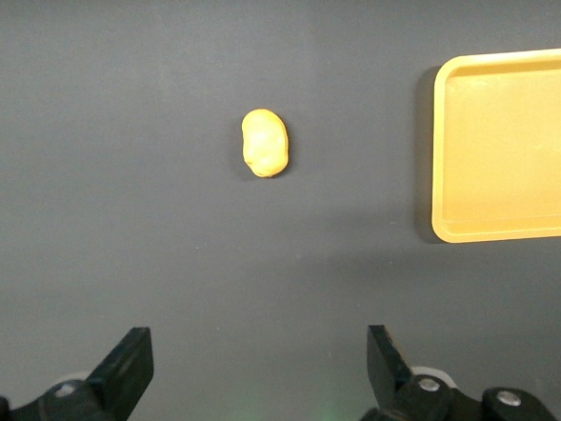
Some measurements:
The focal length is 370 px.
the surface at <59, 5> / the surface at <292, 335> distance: 23.8 in
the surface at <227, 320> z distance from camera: 24.2 in
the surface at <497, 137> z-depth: 21.0 in
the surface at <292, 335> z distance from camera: 24.3 in
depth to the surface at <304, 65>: 20.6 in
